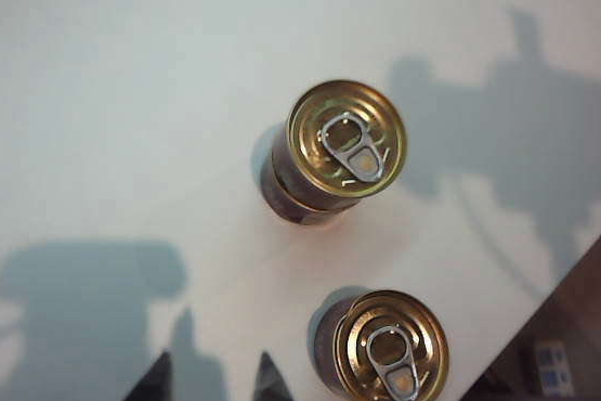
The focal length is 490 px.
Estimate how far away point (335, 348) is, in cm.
22.1
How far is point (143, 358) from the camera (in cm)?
23.8
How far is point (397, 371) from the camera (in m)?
0.22
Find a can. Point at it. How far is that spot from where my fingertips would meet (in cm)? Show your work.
Where the fingertips would meet: at (215, 371), depth ≈ 9.5 cm
Can: at (380, 341), depth ≈ 22.4 cm
Forward = object depth - fingertip depth = 22.4 - 9.5 = 12.9 cm
Right of the fingertips ≈ 6.2 cm
Down from the fingertips ≈ 3.8 cm
Distance = sqrt(forward^2 + right^2 + down^2) = sqrt(12.9^2 + 6.2^2 + 3.8^2) = 14.8 cm
